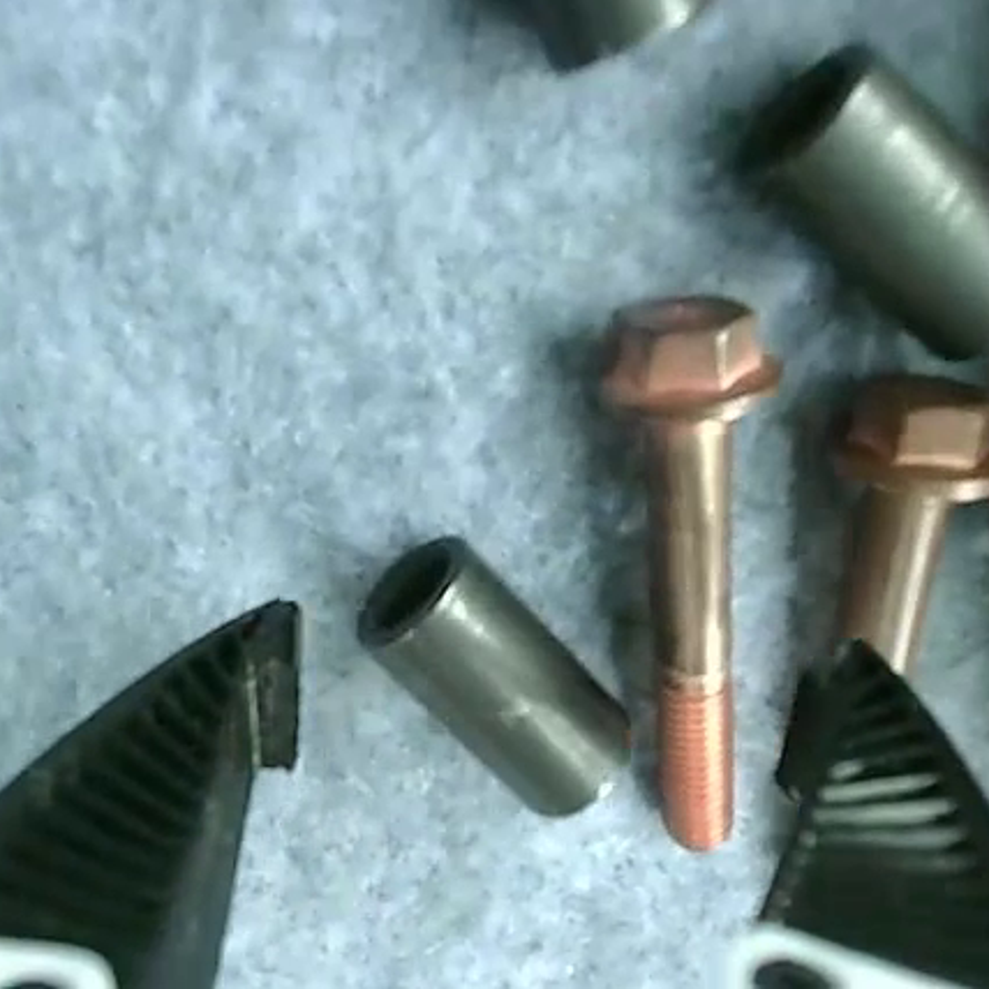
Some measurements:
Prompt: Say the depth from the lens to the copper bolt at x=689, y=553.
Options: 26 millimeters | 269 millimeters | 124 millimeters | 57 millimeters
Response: 124 millimeters

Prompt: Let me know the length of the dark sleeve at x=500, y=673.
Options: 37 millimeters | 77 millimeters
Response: 37 millimeters

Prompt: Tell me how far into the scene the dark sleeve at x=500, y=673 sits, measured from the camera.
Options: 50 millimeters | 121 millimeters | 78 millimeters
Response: 121 millimeters

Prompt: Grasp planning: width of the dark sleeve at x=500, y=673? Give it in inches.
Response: 0.6 inches

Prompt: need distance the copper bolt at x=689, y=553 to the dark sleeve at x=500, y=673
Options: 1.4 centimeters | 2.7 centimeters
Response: 2.7 centimeters

